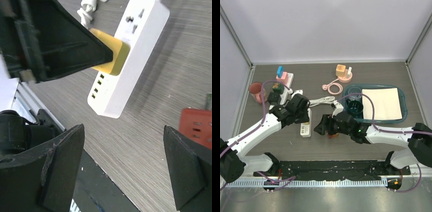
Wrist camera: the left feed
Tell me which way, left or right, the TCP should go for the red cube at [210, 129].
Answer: right
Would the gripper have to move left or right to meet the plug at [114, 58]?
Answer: left
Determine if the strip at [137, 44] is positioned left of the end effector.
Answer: no
